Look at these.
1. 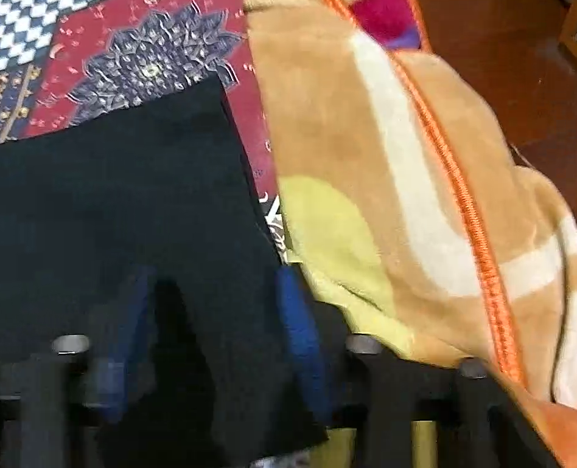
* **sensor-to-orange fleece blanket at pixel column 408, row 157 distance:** 18 cm.
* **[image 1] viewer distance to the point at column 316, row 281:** 17 cm.
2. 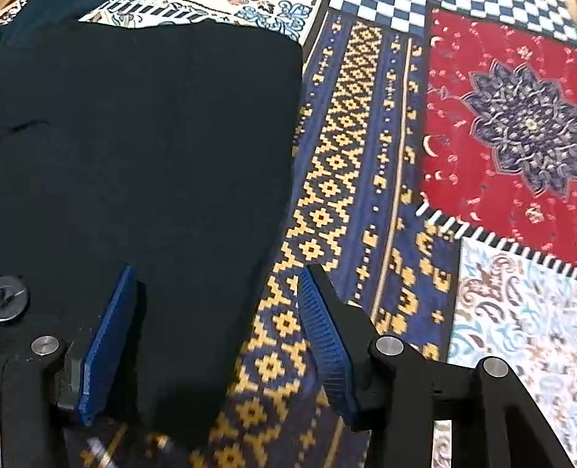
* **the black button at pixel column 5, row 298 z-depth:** 12 cm.
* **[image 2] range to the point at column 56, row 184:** 14 cm.
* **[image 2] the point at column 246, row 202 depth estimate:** 16 cm.
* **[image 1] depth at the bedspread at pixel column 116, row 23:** 24 cm.
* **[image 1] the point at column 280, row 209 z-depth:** 18 cm.
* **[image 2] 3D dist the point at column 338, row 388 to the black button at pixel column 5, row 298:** 12 cm.
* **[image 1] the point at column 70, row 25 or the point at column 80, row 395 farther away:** The point at column 70, row 25.
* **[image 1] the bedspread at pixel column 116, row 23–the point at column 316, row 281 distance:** 25 cm.
